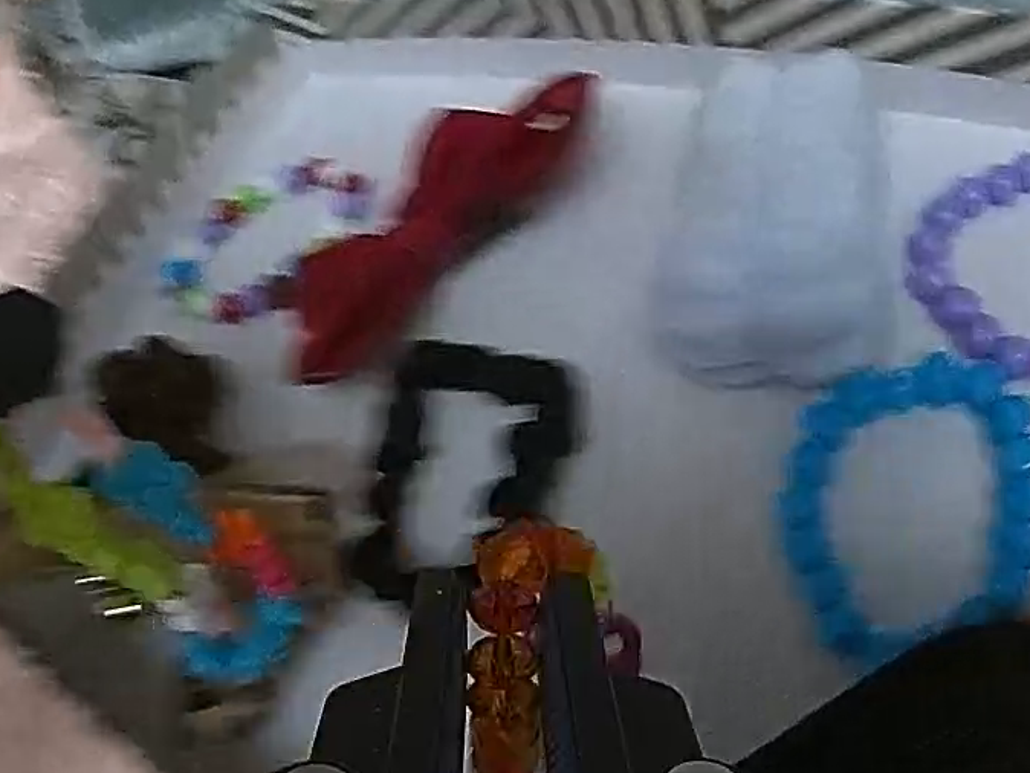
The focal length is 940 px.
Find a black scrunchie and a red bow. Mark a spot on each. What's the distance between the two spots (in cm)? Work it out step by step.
Black scrunchie: at (544, 442), depth: about 21.4 cm
Red bow: at (485, 167), depth: about 24.0 cm
Gap across the image: about 7.0 cm
Depth gap = 24.0 - 21.4 = 2.6 cm
Total distance = sqrt(gap across the image^2 + depth gap^2) = sqrt(7.0^2 + 2.6^2) = 7.5 cm
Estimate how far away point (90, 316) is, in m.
0.303
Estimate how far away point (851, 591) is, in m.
0.169
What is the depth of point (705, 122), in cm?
21.3
